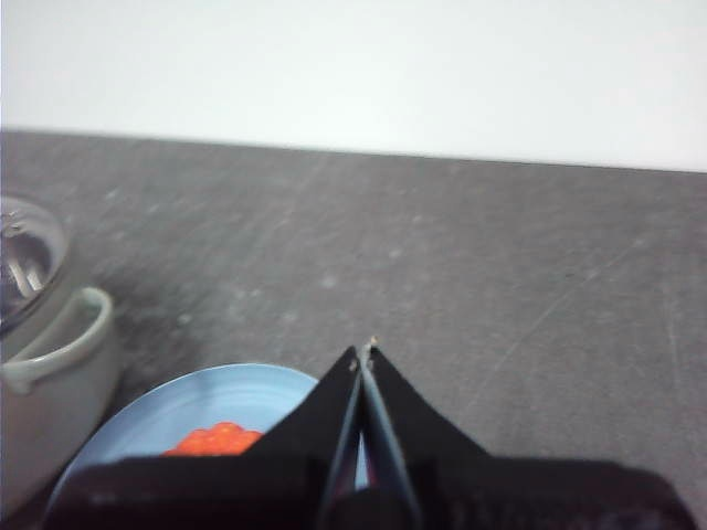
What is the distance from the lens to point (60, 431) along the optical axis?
12.10 inches

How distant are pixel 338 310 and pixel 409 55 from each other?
16.16 inches

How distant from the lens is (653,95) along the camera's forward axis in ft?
2.20

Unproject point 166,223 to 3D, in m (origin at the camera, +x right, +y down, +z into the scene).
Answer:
(-0.242, -0.050, 0.617)

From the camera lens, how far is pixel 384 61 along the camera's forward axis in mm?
710

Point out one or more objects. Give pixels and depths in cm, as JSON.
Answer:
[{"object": "pumpkin", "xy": [218, 441], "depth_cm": 30.1}]

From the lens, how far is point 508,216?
24.40 inches

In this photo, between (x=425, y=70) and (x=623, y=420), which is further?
(x=425, y=70)

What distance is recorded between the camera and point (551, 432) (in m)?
0.37

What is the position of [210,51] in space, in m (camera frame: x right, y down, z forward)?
(-0.226, -0.317, 0.745)

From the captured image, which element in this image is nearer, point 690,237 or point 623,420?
point 623,420

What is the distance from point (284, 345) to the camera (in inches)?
17.52

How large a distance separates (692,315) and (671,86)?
35.5 centimetres

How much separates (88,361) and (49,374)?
31 millimetres

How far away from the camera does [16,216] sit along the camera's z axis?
1.217 feet

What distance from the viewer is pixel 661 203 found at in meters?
0.64

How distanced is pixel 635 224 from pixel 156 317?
54.8 centimetres

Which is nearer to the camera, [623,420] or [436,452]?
[436,452]
